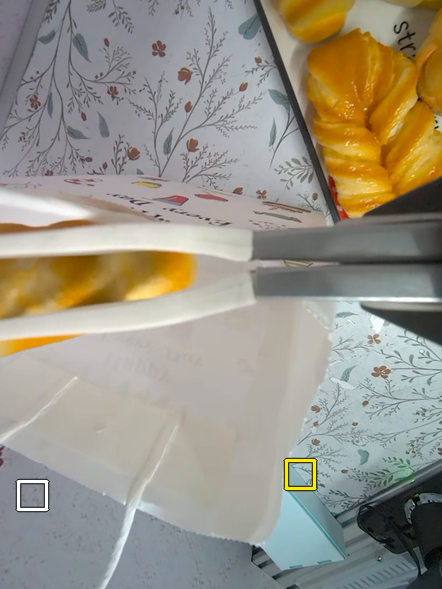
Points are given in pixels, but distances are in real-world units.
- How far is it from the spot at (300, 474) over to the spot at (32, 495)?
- Close to 37.3 cm.
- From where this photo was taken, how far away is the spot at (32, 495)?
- Roughly 47.1 cm.
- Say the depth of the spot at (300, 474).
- The depth is 49.2 cm.
